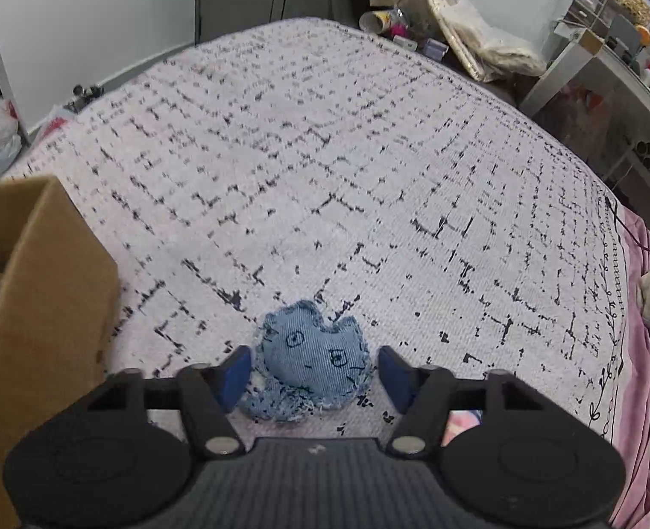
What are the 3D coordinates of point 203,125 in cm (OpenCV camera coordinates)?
(-11.1, -13.1, 26.1)

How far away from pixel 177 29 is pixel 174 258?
1507mm

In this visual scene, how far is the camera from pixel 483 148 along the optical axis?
0.326 meters

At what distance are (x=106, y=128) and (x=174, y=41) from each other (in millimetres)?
1342

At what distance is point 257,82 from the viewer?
1.009 feet

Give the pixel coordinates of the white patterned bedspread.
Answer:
(340, 170)

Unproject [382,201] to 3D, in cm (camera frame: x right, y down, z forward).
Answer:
(4.4, -4.8, 23.8)

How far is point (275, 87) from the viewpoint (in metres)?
0.307

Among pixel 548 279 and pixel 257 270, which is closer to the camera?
pixel 257 270

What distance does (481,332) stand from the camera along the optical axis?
0.630 feet

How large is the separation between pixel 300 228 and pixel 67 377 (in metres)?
0.168

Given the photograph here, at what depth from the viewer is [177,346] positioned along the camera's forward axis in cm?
16.6

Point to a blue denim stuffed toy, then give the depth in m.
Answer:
(312, 363), 0.148 m

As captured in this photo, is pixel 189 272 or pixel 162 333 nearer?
pixel 162 333

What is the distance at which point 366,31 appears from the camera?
59.9cm

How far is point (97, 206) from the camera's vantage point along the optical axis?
0.201m

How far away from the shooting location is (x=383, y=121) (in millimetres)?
306

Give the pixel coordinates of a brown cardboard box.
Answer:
[41,316]

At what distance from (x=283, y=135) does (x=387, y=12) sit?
62.5cm

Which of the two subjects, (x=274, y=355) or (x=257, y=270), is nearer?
(x=274, y=355)
